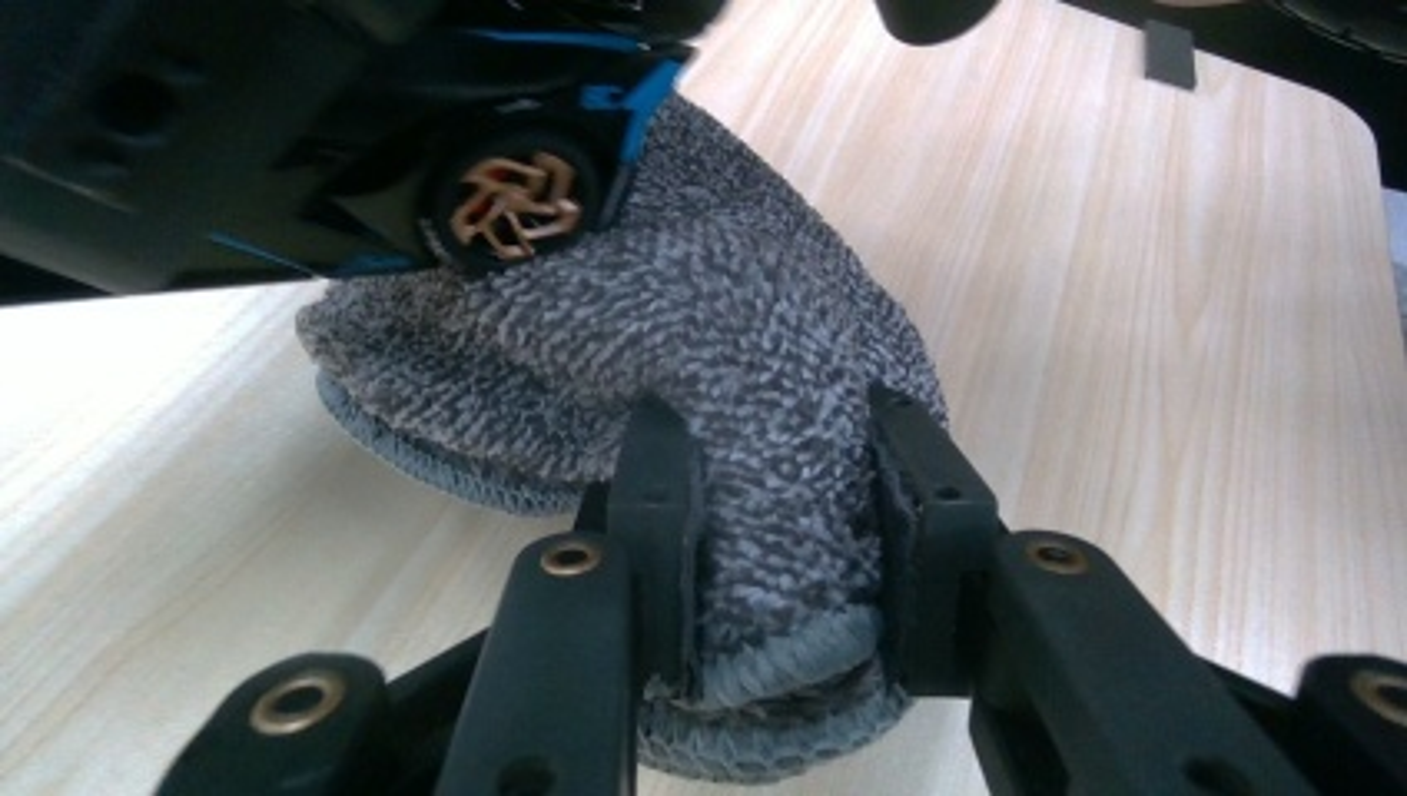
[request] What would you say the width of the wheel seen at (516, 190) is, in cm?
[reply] 2.2 cm wide.
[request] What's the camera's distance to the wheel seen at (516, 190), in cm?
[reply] The depth is 8.7 cm.
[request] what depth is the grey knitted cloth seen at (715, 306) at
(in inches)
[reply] It's 3.6 in away.
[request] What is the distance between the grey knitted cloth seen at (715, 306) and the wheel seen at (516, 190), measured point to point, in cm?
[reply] Around 2.8 cm.
